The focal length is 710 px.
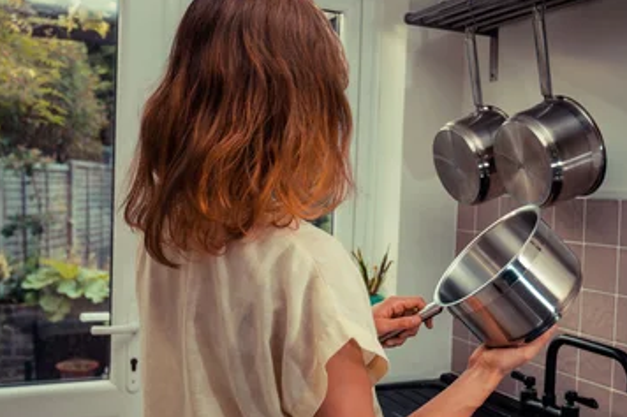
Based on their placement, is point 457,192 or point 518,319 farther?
point 457,192

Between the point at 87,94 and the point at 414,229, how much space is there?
35.6 inches

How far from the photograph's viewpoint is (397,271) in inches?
74.7

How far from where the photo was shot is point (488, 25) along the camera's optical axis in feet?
5.73

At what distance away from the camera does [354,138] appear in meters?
1.98

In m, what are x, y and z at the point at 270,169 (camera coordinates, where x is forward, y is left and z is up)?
(0.78, 0.05, 0.04)

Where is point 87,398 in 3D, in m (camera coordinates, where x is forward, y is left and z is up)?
(1.68, 0.53, -0.45)

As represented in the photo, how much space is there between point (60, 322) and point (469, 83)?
1.22 m

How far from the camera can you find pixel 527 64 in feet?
5.58

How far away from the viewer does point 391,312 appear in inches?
44.7

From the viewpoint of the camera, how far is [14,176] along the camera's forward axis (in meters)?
1.66

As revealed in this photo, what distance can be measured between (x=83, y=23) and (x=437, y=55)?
911 millimetres

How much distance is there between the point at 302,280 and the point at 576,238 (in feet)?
3.30

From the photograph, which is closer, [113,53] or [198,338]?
[198,338]

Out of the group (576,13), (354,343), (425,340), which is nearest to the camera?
(354,343)

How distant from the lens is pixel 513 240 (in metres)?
1.16

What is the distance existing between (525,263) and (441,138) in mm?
818

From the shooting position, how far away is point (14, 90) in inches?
64.7

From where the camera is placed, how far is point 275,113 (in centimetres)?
79

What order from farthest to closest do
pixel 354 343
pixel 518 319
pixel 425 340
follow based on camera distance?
1. pixel 425 340
2. pixel 518 319
3. pixel 354 343

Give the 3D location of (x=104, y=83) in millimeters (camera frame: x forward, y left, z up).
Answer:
(1716, 497, 298)

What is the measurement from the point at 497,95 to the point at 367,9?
1.49ft
